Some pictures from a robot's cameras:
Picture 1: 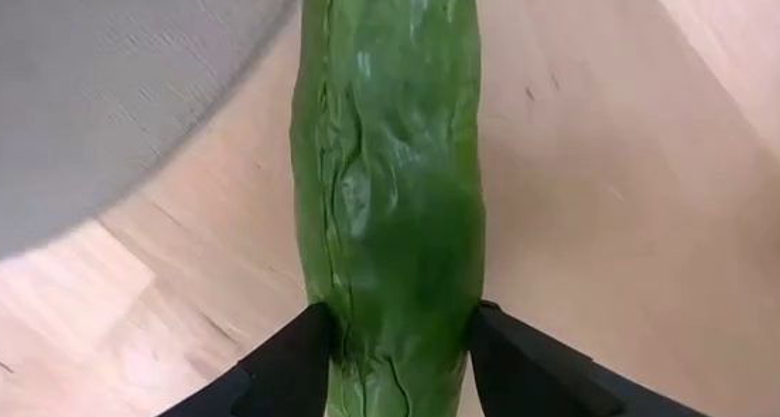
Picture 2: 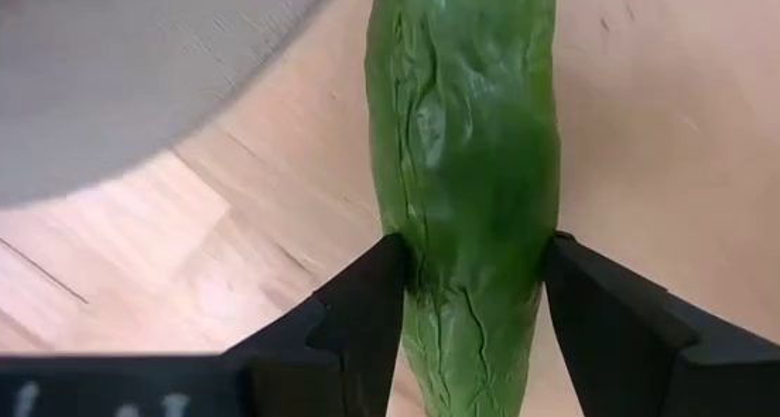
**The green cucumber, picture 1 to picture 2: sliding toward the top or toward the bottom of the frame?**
Toward the top.

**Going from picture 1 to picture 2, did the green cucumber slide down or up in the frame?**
Up.

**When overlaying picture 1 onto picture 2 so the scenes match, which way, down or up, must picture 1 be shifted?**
Up.

